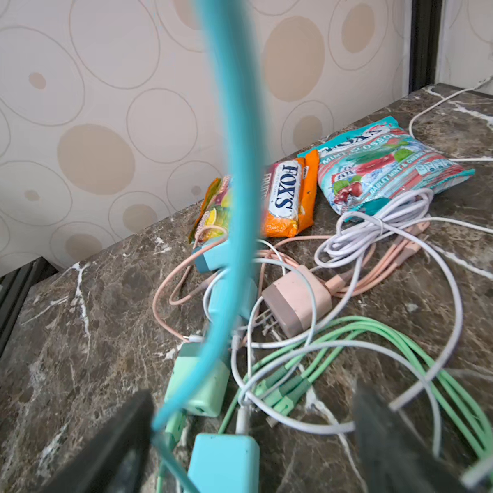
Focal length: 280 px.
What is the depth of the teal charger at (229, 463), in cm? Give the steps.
Real size ≈ 4.3 cm
Endpoints: (190, 462), (258, 464)
Size in pixels = sqrt((258 - 190)^2 + (464 - 462)^2) = 68 px
Depth = focal length * real size / size in pixels = 280 * 4.3 / 68 = 17.7 cm
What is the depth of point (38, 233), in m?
0.456
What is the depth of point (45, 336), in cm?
34.0
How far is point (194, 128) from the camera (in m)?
0.439
